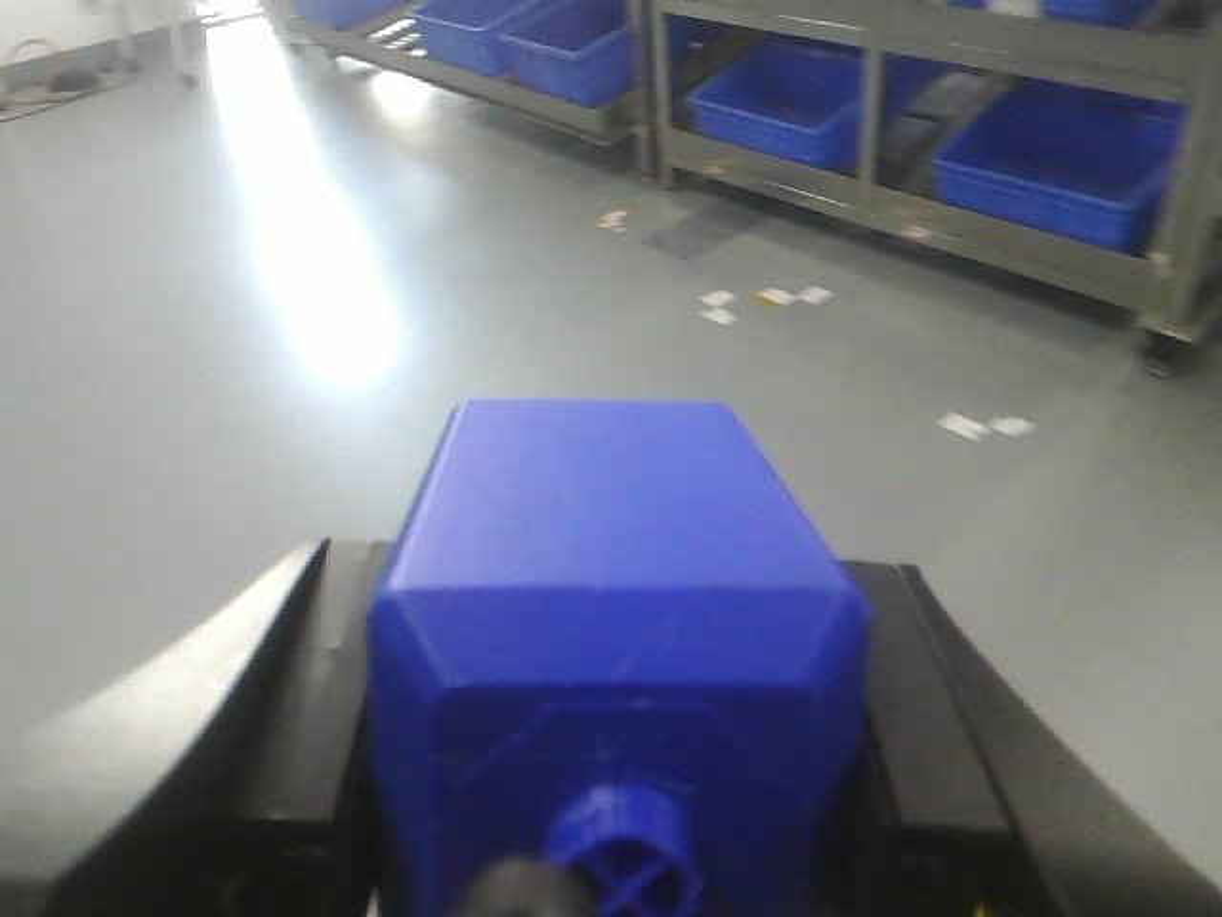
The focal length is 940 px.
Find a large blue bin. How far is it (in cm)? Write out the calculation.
Location: (617, 629)
Edge pixels: (371, 659), (863, 659)
Span in pixels = 863 − 371 = 492 px
Real span ≈ 4.3 cm
Distance from the camera = focal length × real span ÷ span in pixels = 940 × 4.3 ÷ 492 = 8.2 cm
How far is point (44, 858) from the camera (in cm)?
6.1
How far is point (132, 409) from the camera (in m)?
1.96
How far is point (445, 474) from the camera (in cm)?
10.6
